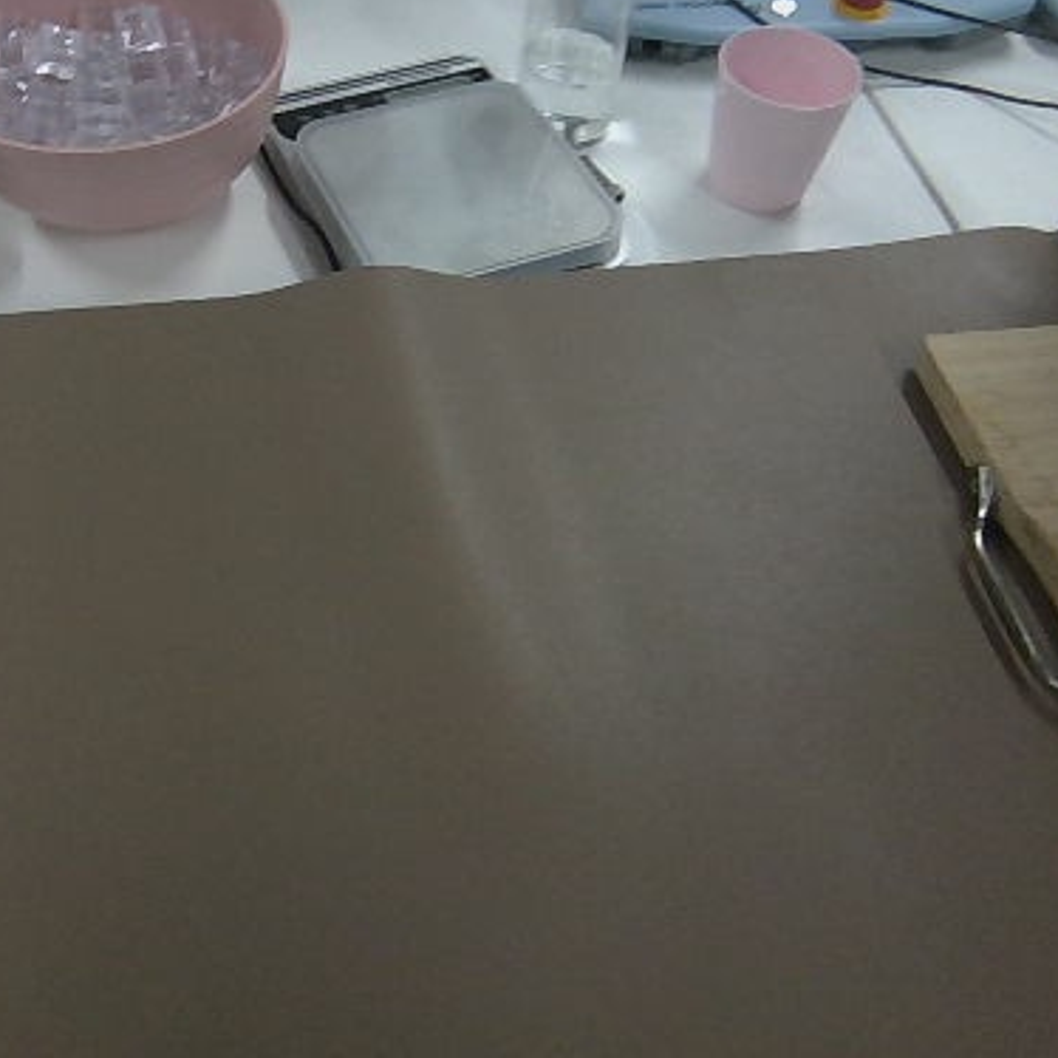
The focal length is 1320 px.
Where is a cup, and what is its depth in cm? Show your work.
Location: (762, 108)
Endpoints: (717, 89), (828, 145)
Size in pixels = √((828 - 717)² + (145 - 89)²) = 124 px
Actual size ≈ 6.9 cm
Distance = focal length × actual size / size in pixels = 1320 × 6.9 / 124 = 73.5 cm
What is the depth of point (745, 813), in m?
0.408
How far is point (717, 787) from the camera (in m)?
0.413
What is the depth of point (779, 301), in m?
0.568
